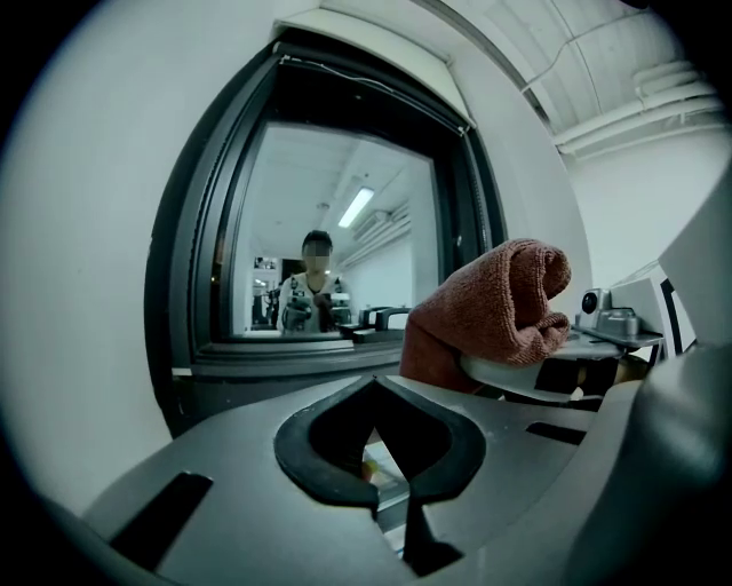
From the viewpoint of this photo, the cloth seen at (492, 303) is 6.1 cm away.
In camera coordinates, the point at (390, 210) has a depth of 300.1 cm.
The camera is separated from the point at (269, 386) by 21.7 cm.
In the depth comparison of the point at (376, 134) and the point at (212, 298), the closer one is the point at (212, 298).
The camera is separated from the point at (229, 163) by 23.0 cm.
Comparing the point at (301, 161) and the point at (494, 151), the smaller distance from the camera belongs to the point at (494, 151).
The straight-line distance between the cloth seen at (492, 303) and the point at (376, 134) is 79.8 cm.
